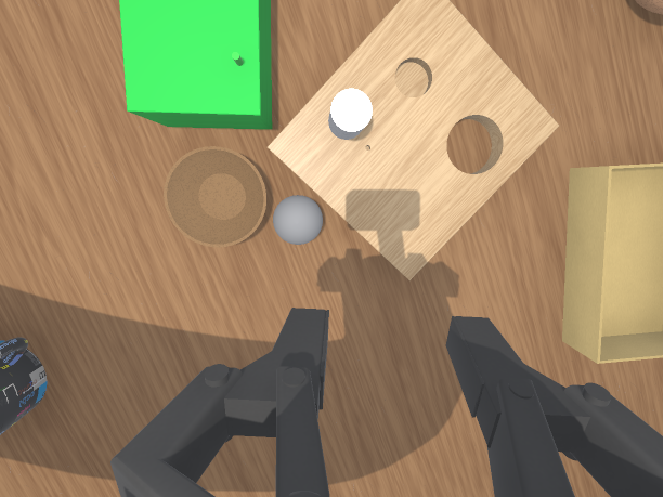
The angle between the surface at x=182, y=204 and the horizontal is 48°.
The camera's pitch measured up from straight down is 11°.
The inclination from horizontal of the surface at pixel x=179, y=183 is 50°.
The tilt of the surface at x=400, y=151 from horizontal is 0°.
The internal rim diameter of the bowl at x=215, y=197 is 78mm.
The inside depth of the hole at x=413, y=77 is 11mm.
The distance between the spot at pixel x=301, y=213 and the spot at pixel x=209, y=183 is 91mm.
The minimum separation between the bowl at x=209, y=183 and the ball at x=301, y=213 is 8mm.
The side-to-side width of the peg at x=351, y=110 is 30mm.
